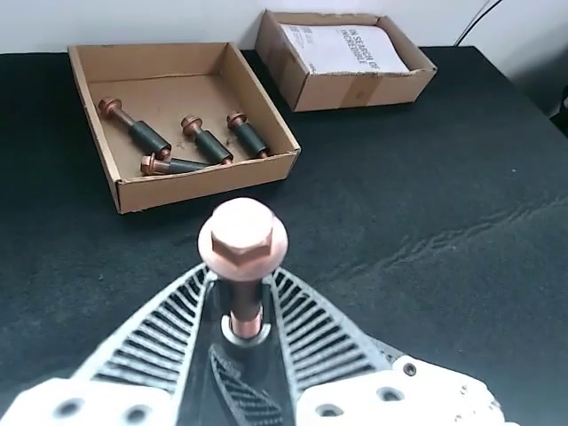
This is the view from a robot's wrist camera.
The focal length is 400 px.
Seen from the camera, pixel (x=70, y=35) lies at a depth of 36.0 cm.
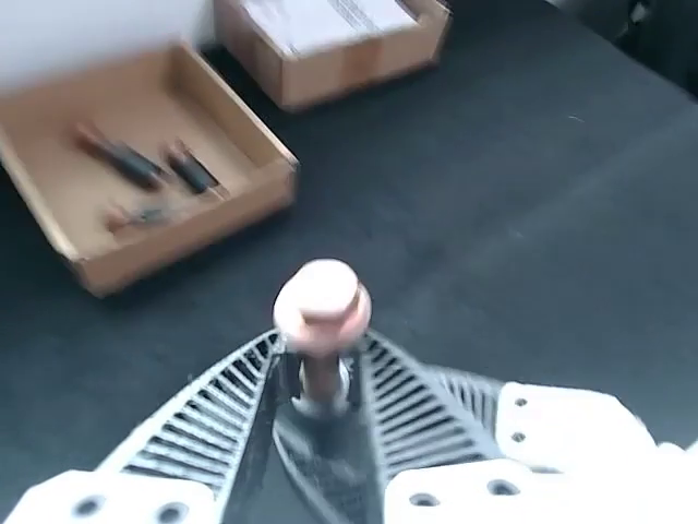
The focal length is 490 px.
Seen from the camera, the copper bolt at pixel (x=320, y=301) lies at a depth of 10.1 cm.
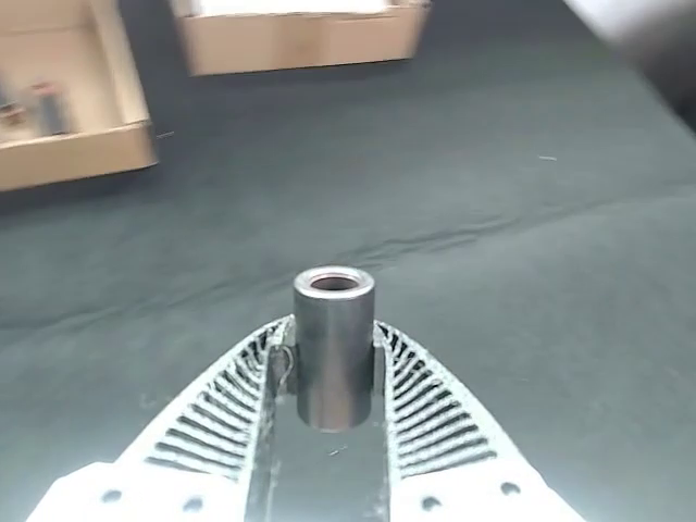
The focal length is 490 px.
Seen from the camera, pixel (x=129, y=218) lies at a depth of 31.6 cm.
